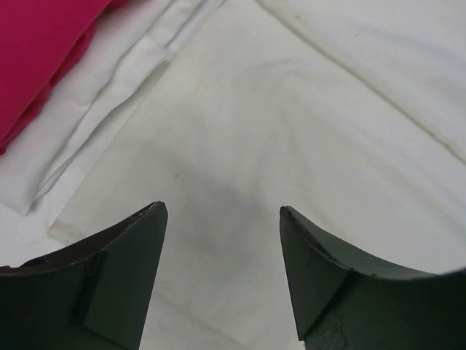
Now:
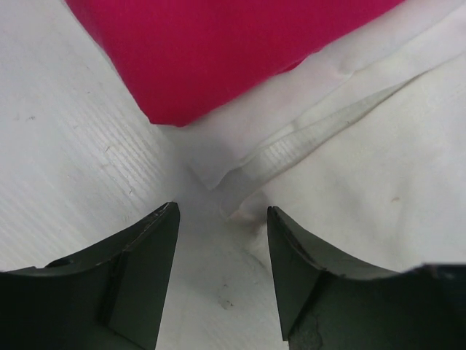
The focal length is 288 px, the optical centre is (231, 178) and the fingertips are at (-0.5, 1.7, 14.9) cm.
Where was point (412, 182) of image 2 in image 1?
[182, 160]
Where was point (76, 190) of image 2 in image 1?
out of view
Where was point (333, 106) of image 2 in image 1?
[89, 128]
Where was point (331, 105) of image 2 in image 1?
[87, 128]
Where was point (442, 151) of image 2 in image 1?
[190, 132]
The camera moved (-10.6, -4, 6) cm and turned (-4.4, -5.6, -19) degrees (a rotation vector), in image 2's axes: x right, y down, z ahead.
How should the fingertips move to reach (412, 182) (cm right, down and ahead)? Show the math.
Match in image 1: (182, 160)
Lens distortion: small
With the camera's turn undone = (182, 160) rotated by (4.4, 5.6, 19) degrees = (222, 128)
Parallax in x = 222 - 412 = -190 px
Pixels from centre = 222 - 231 = -9 px
Depth = (focal length * move right - pixels from centre * move ahead) / parallax = (288 * (-10.6) - (-9) * 6) / (-190) = (-3052.8 - (-54)) / (-190) = -2998.8 / (-190) = 15.8 cm
Right of the camera ~ 10.1 cm
Down from the camera ~ 0.2 cm
From the fingertips = (right, down, depth) - fingertips = (10.1, 0.2, 15.8) - (-0.5, 1.7, 14.9) = (10.6, -1.5, 0.9) cm
Would the fingertips close on that exact spot? no
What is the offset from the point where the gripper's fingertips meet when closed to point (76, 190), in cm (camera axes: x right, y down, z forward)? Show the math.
Match in image 1: out of view, so can't triangulate
Depth ~ 14.8 cm
Right of the camera = (x - centre x) * depth / focal length = (76 - 231) * 14.8 / 288 = -8.0 cm
Down from the camera = (y - centre y) * depth / focal length = (190 - 178) * 14.8 / 288 = 0.6 cm
From the fingertips = (right, down, depth) - fingertips = (-8.0, 0.6, 14.8) - (-0.5, 1.7, 14.9) = (-7.5, -1.1, -0.1) cm
Would the fingertips close on that exact spot? no
